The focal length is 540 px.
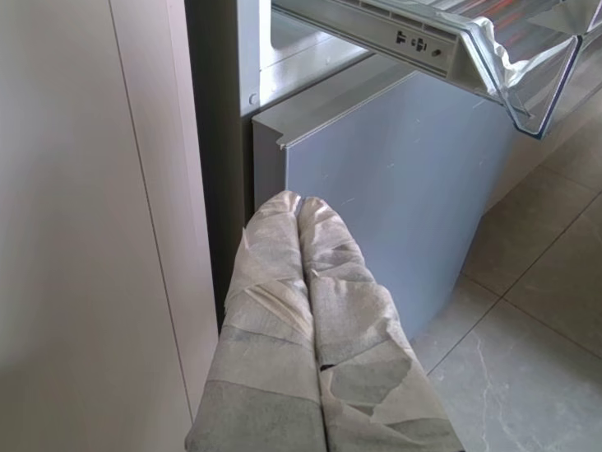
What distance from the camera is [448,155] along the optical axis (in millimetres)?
808

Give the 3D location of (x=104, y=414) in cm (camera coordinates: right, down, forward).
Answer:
(-23.7, 22.7, 61.9)

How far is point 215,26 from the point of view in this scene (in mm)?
461

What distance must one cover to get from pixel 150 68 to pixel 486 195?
0.82 meters

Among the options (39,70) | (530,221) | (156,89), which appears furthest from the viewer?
(530,221)

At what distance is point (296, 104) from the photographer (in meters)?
0.54

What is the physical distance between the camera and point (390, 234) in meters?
0.80

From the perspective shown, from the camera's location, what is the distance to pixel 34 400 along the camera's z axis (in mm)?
509

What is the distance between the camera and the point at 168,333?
0.64 meters

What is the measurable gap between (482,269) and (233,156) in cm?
109.1

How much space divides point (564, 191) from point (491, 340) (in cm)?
65.6

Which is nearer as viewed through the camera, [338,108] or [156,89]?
[156,89]

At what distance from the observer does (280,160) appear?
503 mm

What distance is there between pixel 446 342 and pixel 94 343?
37.69 inches

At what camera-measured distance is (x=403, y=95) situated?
605 millimetres

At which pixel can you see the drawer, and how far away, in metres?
[513,63], 0.445 metres

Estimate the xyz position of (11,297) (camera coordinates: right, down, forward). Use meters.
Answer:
(-0.243, 0.060, 0.426)

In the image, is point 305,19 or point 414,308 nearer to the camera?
point 305,19
